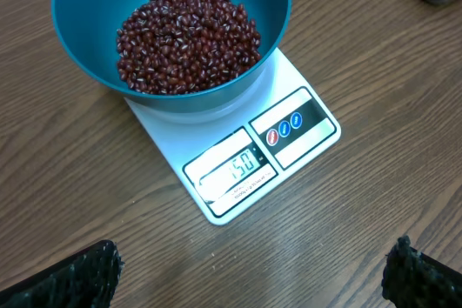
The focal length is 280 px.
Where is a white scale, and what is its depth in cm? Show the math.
Position in the image: (234, 147)
Edge pixels: (171, 165), (301, 75)
Span in the image = sqrt((301 - 171)**2 + (165 - 75)**2) = 158 px
Actual span ~ 15.0 cm
Distance = focal length * actual span / span in the image = 280 * 15.0 / 158 = 26.6 cm
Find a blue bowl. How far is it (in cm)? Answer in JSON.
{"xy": [89, 20], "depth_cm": 21.9}
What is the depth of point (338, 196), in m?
0.269
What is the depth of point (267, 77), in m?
0.272
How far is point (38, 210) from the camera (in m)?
0.251
